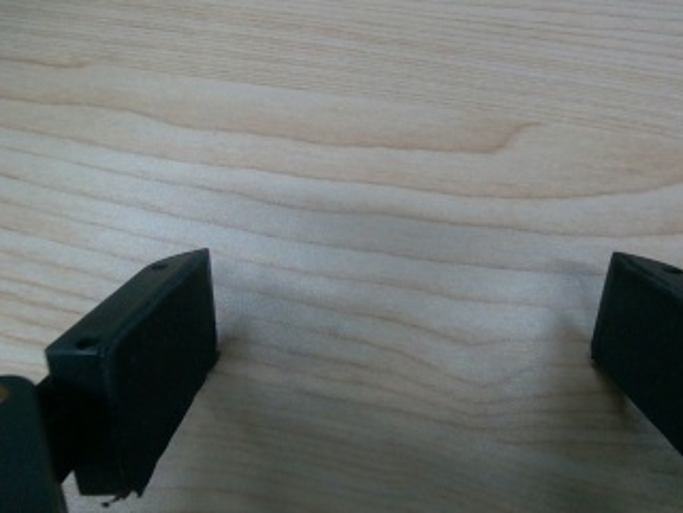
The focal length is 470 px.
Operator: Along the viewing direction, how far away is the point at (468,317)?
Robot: about 4.1 inches
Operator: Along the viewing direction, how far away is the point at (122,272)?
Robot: about 4.4 inches
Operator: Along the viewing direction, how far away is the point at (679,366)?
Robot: about 2.7 inches
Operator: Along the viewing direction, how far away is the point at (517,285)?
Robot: about 4.2 inches
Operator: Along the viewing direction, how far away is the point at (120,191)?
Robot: about 4.8 inches
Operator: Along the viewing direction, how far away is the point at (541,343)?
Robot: about 3.9 inches
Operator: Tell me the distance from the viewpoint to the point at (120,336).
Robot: about 2.4 inches
